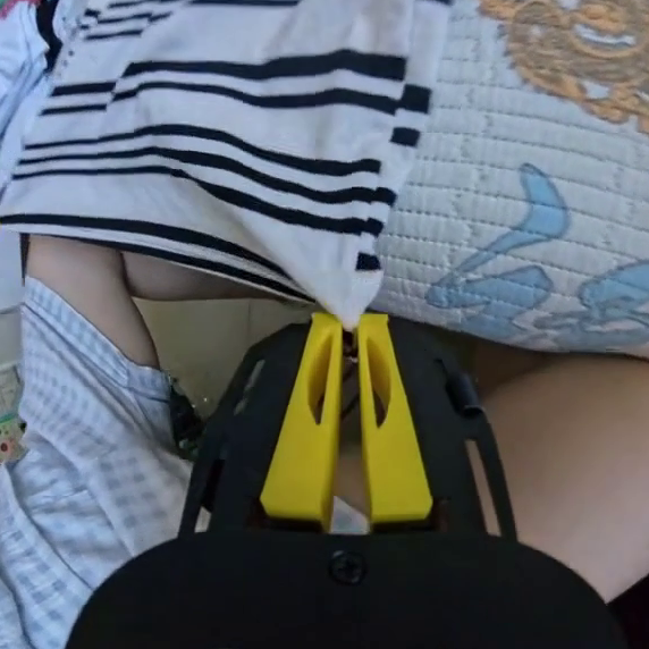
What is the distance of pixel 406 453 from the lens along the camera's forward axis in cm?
6.9

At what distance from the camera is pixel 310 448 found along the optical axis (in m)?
0.072

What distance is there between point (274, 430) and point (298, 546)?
3.1cm

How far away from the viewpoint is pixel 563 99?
0.102 metres

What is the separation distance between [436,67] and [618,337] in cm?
17.6

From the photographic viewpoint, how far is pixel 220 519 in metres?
0.058

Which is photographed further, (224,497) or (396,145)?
(396,145)

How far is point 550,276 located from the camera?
0.452 feet

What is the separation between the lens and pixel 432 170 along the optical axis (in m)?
0.144

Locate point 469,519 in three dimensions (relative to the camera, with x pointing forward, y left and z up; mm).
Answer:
(55, -29, -41)

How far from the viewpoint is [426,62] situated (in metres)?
0.122

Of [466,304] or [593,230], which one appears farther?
[466,304]

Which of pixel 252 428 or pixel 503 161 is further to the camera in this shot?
pixel 503 161

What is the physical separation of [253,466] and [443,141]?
16.0 cm

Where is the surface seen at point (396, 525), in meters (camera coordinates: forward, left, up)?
(0.057, -0.014, -0.042)

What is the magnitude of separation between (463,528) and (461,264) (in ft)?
0.454

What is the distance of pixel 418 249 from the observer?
167 mm

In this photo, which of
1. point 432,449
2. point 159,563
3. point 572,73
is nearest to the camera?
point 159,563

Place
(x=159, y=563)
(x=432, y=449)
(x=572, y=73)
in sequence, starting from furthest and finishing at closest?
(x=572, y=73), (x=432, y=449), (x=159, y=563)

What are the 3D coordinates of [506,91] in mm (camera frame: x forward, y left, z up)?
(114, -86, 114)

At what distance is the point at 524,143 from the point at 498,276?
0.231 ft

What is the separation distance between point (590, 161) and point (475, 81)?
6.8 cm

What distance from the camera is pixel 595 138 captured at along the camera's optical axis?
100mm
